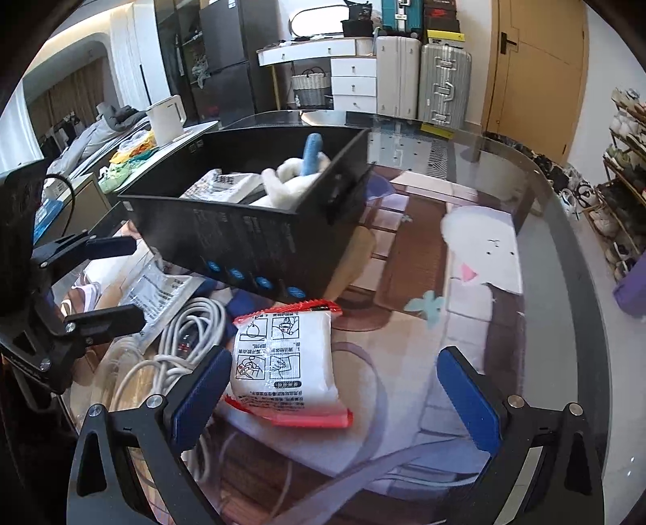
Input: is the point at (x=260, y=346) behind the point at (x=291, y=139) depth-wise
Answer yes or no.
Output: no
Input: Is the point at (x=368, y=313) nearer to the point the photo was taken from than the point at (x=331, y=458)? Answer yes or no.
Output: no
Input: Is the distance from the camera to the point at (x=525, y=249) smaller than the distance from the camera to the point at (x=392, y=305)? Answer yes or no.
Output: no
Input: How far from the camera would you say the point at (x=350, y=137) is (inches)?
Output: 6.8
